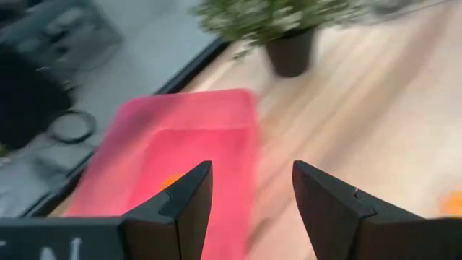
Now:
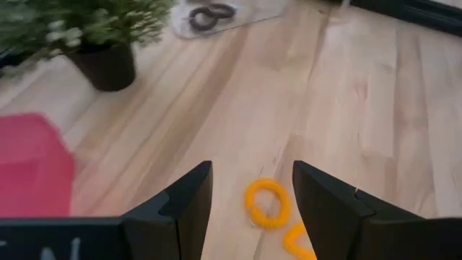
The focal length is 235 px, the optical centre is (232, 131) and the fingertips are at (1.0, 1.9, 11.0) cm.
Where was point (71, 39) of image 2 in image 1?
[289, 23]
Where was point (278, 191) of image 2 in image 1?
out of view
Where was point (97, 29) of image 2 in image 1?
[314, 12]
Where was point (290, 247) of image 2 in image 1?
out of view
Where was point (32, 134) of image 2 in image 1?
[236, 107]
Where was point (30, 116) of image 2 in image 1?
[237, 92]
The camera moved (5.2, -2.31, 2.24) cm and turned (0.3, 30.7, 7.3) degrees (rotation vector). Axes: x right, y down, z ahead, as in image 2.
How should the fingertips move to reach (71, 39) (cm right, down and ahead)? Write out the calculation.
Same point in image 1: (289, 23)
Lens distortion: small
With the camera's turn undone = (289, 23) rotated by (-0.3, -30.7, -7.3) degrees = (145, 23)
Shift in x = 145 − 71 = 74 px
Pixels from centre = 145 − 232 = -87 px
Depth = (focal length × move right − pixels from centre × move ahead) ÷ shift = (235 × 5.2 − (-87) × 2.24) ÷ 74 = (1222 − (-194.88)) ÷ 74 = 1416.88 ÷ 74 = 19.1 cm
Right of the camera ≈ -13.3 cm
Down from the camera ≈ -7.7 cm
Offset = (right, down, depth) − fingertips = (-13.3, -7.7, 19.1) − (1.0, 1.9, 11.0) = (-14.3, -9.6, 8.1) cm
Between the fingers? no
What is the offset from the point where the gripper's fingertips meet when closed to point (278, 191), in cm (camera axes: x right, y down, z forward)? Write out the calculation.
Same point in image 1: out of view, so can't triangulate
Estimated depth ≈ 27.3 cm
Right of the camera = (x − centre x) × depth ÷ focal length = (278 − 232) × 27.3 ÷ 235 = 5.3 cm
Down from the camera = (y − centre y) × depth ÷ focal length = (191 − 131) × 27.3 ÷ 235 = 7.0 cm
Offset = (right, down, depth) − fingertips = (5.3, 7.0, 27.3) − (1.0, 1.9, 11.0) = (4.3, 5.1, 16.3) cm
Between the fingers? no
